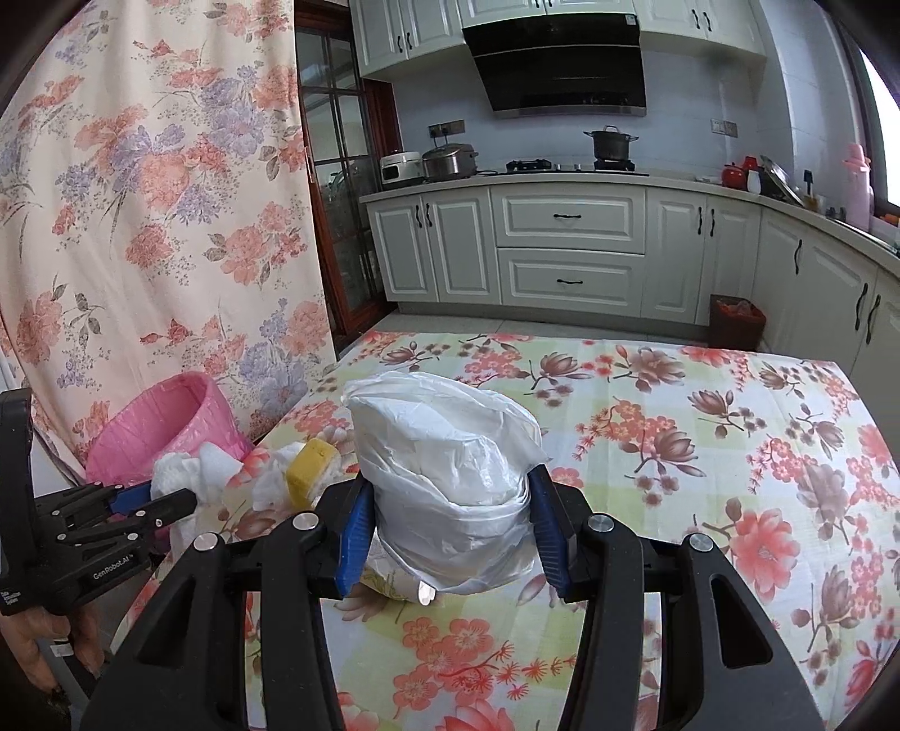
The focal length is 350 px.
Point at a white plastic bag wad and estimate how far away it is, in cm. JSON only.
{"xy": [448, 452], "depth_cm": 8.6}
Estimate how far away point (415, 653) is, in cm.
16.9
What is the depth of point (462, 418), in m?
0.094
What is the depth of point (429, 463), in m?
0.087
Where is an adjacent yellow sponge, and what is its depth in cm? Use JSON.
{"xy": [316, 455], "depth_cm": 25.1}
